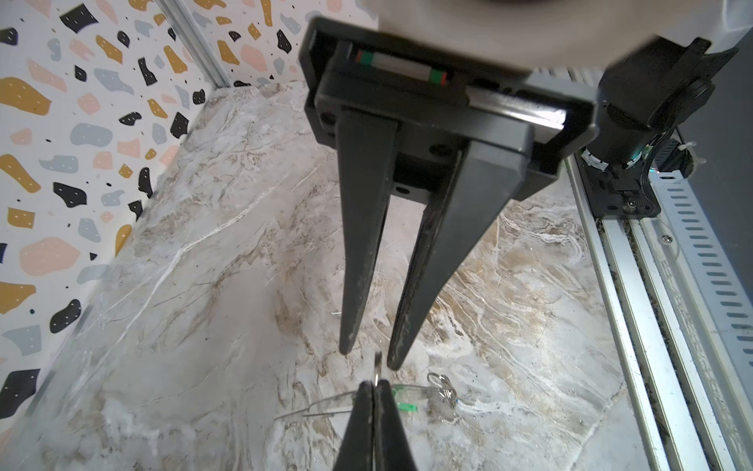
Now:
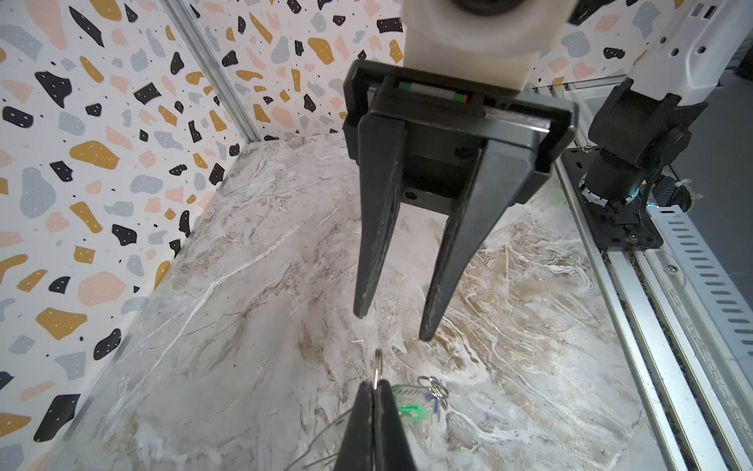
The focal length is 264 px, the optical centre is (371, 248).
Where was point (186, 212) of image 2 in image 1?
[145, 169]
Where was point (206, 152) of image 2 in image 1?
[164, 98]
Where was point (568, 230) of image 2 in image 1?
[563, 197]
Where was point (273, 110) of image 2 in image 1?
[241, 49]
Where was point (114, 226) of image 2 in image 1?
[56, 185]
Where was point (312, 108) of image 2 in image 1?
[287, 49]
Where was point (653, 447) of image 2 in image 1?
[631, 417]
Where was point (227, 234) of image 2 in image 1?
[193, 195]
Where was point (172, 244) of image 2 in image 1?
[132, 206]
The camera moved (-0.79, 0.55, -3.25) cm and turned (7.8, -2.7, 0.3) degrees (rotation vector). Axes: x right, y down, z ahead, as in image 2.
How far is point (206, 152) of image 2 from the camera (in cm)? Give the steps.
In image 1: (164, 98)
Lens distortion: small, but non-square pixels can throw off triangulation
Depth by eye ≈ 64.3 cm
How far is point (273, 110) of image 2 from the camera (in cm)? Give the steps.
In image 1: (241, 49)
Lens distortion: small, but non-square pixels can throw off triangulation
Depth by eye ≈ 71.9 cm
